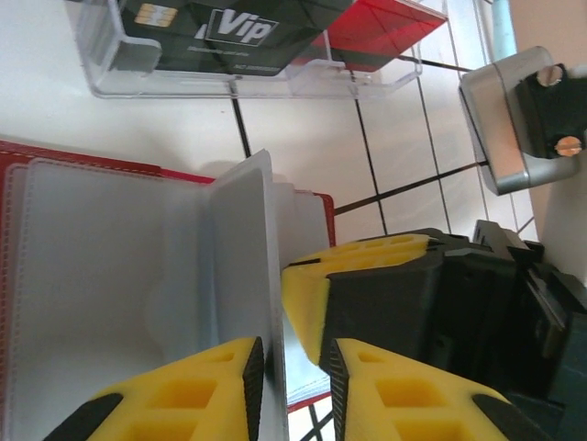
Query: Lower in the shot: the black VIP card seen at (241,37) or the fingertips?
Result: the fingertips
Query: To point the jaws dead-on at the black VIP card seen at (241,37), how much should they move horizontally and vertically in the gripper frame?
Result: left: 2.1 cm / up: 7.4 cm
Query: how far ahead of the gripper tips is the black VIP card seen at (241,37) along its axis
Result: 8.6 cm
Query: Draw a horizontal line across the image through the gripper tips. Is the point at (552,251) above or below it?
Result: above
